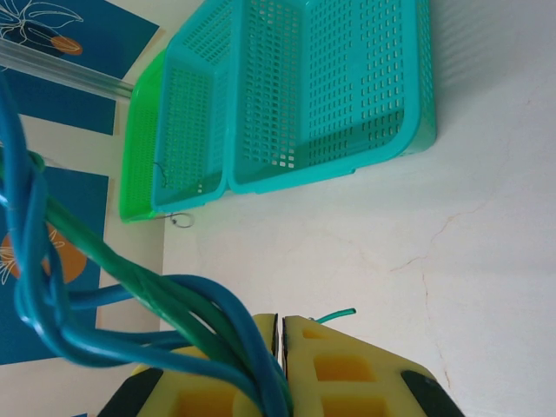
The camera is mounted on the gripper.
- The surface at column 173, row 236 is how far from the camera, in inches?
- Around 31.7 in
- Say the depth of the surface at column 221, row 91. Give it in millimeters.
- Around 696 mm
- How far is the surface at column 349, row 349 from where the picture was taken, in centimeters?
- Around 7.1 cm
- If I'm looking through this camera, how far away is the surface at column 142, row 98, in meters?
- Around 0.875 m
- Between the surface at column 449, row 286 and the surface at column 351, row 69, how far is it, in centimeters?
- Around 28.7 cm
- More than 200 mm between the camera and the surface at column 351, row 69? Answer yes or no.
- Yes
